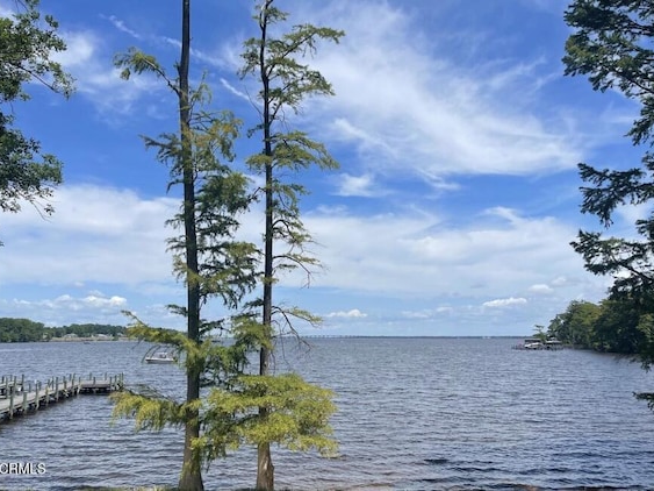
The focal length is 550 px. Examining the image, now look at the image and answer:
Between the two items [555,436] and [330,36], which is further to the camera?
[555,436]

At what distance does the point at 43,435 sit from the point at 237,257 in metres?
25.1

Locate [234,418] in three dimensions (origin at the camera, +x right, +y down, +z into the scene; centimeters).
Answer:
(-212, 393, 1257)

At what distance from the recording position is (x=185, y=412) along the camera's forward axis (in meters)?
12.5

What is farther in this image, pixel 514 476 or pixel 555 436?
pixel 555 436

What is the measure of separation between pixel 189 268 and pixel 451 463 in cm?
1741

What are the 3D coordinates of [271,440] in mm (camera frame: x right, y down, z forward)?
(-1201, 4172, 11855)

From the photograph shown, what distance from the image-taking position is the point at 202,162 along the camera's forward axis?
1246 centimetres

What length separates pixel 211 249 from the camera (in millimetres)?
12855

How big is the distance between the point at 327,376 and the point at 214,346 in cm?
6088

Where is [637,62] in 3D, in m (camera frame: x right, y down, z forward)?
(8.90, -5.26, 16.16)

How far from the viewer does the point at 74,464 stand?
24.2 metres

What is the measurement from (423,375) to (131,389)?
6732 cm

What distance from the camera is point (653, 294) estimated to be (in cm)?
1581

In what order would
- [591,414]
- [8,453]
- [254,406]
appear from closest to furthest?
1. [254,406]
2. [8,453]
3. [591,414]

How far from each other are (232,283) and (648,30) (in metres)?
13.9

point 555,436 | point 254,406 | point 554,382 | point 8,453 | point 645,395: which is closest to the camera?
point 254,406

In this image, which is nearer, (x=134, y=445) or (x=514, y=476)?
(x=514, y=476)

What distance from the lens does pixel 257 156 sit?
12.9 m

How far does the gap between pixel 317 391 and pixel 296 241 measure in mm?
3577

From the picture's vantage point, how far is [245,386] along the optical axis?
1243 centimetres

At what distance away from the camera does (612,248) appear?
16194mm

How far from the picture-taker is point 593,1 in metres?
16.9
